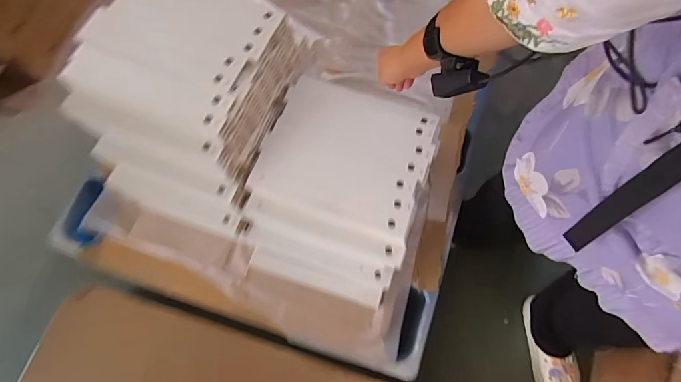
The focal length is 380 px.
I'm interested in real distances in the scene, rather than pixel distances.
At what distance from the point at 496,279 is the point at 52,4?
5.825 feet

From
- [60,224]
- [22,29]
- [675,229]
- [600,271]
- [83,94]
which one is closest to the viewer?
[675,229]

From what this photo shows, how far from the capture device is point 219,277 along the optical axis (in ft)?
3.091

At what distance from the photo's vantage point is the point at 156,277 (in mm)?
944

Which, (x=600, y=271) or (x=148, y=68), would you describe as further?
(x=148, y=68)

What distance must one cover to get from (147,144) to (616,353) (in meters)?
1.176

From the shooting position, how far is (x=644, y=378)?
799mm

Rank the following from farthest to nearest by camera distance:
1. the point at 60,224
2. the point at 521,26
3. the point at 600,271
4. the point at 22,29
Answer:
the point at 22,29
the point at 60,224
the point at 600,271
the point at 521,26

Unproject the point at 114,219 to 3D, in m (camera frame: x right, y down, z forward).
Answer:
(-0.589, 0.074, 0.994)

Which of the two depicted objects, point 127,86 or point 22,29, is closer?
point 127,86

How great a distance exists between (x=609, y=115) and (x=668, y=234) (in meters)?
0.180

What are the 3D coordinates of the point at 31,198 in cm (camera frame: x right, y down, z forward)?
(-116.6, 2.9, 144.0)

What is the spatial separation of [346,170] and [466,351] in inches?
25.30

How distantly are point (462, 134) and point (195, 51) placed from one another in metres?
0.723

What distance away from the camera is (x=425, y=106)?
1157mm

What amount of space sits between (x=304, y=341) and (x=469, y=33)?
2.498 feet

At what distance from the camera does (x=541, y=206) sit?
64.0cm

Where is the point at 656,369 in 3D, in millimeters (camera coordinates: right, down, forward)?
(648, 365, 782)

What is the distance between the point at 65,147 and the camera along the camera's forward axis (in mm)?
1433

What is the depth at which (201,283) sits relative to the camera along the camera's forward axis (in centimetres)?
94.0

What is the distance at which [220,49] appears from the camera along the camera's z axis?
72.7 cm

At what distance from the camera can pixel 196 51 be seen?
29.34 inches

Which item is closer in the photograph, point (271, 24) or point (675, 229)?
point (675, 229)
